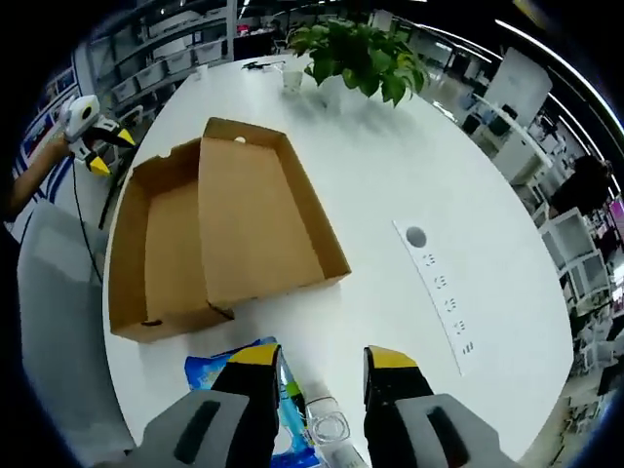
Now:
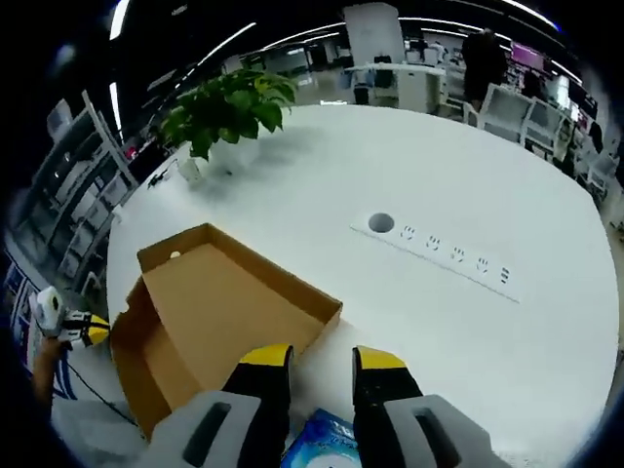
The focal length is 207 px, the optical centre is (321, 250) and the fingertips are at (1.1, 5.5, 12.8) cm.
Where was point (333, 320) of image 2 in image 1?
[334, 279]
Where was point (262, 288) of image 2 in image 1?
[297, 216]
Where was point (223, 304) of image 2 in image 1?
[259, 207]
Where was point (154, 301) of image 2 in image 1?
[201, 166]
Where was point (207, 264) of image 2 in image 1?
[263, 167]
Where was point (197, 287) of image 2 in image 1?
[245, 178]
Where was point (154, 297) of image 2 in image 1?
[202, 165]
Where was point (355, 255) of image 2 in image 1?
[381, 245]
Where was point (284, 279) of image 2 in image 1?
[321, 224]
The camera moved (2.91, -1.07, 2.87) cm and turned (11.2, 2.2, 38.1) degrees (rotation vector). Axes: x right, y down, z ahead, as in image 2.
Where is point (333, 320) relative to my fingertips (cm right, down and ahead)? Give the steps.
Same point in image 1: (334, 279)
Lens distortion: small
Without the rotation = (334, 279) rotated by (-11.2, -2.2, -38.1) degrees = (356, 306)
Shift in x = 356 - 333 = 23 px
Pixels from centre = 356 - 321 = 35 px
Depth = (focal length · move right - pixels from centre · move ahead) / shift = (207 · 2.91 - 35 · 2.87) / 23 = (602.37 - 100.45) / 23 = 501.92 / 23 = 21.8 cm
Right of the camera ≈ 1.3 cm
Down from the camera ≈ 7.7 cm
Offset = (right, down, depth) - fingertips = (1.3, 7.7, 21.8) - (1.1, 5.5, 12.8) = (0.2, 2.2, 9.0) cm
Between the fingers? no
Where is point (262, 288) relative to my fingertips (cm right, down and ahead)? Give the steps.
Same point in image 1: (297, 216)
Lens distortion: small
Without the rotation = (297, 216) rotated by (-11.2, -2.2, -38.1) degrees = (287, 278)
Shift in x = 287 - 262 = 25 px
Pixels from centre = 287 - 321 = -34 px
Depth = (focal length · move right - pixels from centre · move ahead) / shift = (207 · 2.91 - (-34) · 2.87) / 25 = (602.37 - (-97.58)) / 25 = 699.95 / 25 = 28.0 cm
Right of the camera ≈ -8.3 cm
Down from the camera ≈ 5.3 cm
Offset = (right, down, depth) - fingertips = (-8.3, 5.3, 28.0) - (1.1, 5.5, 12.8) = (-9.4, -0.2, 15.2) cm
Between the fingers? no
